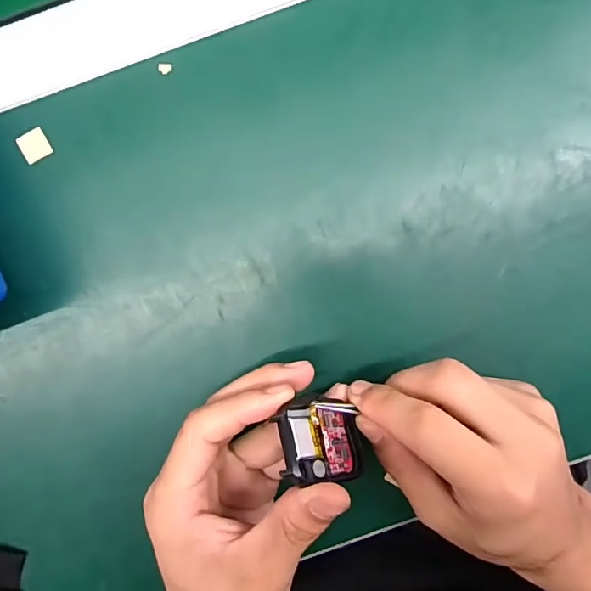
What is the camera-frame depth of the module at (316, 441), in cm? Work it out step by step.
Edge pixels: (310, 394), (310, 485)
Actual size across the line of sight ~ 4.1 cm
Apparent size = 485 - 394 = 91 px
Focal length ~ 480 px
Depth = focal length * actual size / apparent size = 480 * 4.1 / 91 = 21.6 cm
